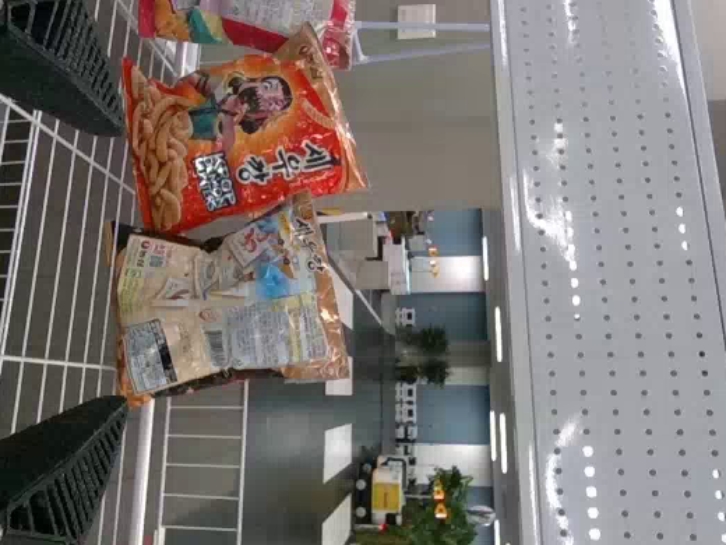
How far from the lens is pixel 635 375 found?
1.570ft

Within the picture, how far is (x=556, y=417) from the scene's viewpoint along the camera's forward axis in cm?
47.6

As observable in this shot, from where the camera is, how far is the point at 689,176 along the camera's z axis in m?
0.513

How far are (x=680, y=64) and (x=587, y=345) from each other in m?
0.291

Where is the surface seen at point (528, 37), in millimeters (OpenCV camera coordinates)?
(167, -240, 559)

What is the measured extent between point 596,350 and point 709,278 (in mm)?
117

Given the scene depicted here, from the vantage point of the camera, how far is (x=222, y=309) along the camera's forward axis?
1.521ft

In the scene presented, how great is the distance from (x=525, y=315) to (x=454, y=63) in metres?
1.387

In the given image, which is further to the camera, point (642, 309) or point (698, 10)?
point (698, 10)

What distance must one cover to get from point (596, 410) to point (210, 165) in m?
0.404

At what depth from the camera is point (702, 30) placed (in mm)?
1600

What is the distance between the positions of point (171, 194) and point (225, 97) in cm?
10.2

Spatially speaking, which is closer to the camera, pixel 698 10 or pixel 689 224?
pixel 689 224

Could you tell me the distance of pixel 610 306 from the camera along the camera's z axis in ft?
1.620

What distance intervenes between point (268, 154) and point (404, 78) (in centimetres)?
131.1

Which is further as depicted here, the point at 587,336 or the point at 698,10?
the point at 698,10

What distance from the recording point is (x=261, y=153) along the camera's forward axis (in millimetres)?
513

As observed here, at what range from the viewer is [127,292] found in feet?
1.502

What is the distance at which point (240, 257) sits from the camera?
1.538ft

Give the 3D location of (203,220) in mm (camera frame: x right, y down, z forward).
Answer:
(-152, -50, 516)

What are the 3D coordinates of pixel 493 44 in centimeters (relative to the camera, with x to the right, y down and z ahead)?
(13.2, -23.3, 56.0)
